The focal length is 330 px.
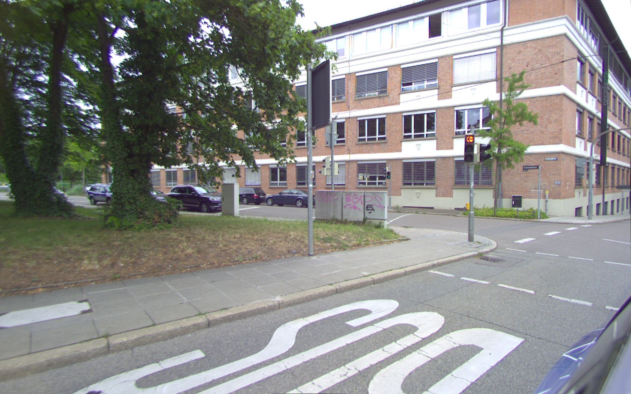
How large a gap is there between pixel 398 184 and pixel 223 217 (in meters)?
17.2

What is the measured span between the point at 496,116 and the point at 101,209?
21002mm

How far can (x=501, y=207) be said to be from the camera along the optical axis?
20.4 metres

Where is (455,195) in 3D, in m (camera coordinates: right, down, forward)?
(10.84, 0.18, 24.51)

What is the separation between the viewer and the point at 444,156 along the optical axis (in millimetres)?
24833

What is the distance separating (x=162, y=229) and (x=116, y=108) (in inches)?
119

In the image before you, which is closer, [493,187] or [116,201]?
[116,201]

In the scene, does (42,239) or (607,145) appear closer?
(42,239)

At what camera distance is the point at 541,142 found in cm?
2189

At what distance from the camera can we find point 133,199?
26.8 feet

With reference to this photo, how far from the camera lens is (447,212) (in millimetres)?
21972

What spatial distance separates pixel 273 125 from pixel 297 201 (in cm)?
1685

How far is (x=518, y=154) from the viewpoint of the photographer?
1818 cm

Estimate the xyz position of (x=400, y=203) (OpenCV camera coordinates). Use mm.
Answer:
(7232, 801, 26530)

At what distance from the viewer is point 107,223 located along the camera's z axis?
8.10m

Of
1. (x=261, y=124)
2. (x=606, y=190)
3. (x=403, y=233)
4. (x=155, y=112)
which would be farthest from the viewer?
(x=606, y=190)

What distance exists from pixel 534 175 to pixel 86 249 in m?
25.2

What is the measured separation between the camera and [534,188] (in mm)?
22115

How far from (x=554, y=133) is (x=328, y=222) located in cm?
1871

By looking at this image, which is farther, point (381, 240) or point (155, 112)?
point (381, 240)

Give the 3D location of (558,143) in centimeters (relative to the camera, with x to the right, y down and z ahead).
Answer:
(1619, -311, 2139)

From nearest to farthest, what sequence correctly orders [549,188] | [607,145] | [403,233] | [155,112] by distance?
1. [155,112]
2. [403,233]
3. [549,188]
4. [607,145]

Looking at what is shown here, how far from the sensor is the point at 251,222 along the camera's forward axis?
11.1m
